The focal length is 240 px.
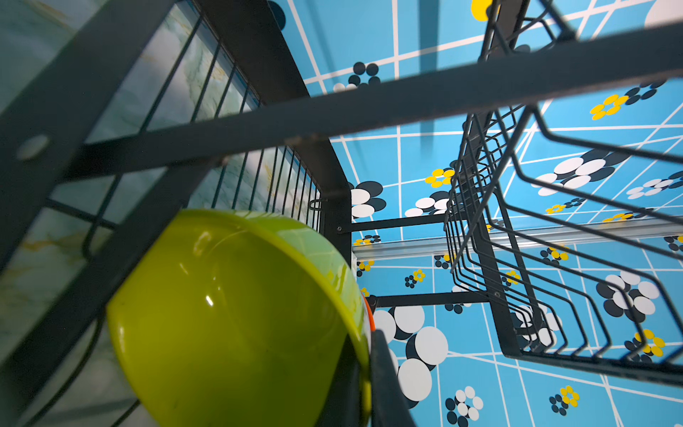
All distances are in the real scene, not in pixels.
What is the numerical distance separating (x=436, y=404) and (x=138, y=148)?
648mm

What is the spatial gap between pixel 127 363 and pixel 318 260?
4.07 inches

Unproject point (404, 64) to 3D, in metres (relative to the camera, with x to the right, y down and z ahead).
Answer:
(0.056, -0.154, 0.273)

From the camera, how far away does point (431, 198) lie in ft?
1.607

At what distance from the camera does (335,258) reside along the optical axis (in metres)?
0.090

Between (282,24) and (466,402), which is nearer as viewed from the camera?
(282,24)

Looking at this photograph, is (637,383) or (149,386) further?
(637,383)

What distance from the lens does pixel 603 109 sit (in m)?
0.325

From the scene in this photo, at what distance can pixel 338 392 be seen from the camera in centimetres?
6.5

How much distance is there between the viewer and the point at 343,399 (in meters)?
0.063

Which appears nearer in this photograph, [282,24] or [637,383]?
[282,24]

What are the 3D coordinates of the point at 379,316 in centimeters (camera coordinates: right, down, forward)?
(6.4, 26.0, 62.0)

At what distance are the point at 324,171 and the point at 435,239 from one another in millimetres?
419

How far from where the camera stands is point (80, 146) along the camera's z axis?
0.221 ft

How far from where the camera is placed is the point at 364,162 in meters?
0.410

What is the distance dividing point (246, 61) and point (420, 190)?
0.355 m

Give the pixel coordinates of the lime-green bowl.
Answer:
(236,318)

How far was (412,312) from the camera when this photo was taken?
1.982ft
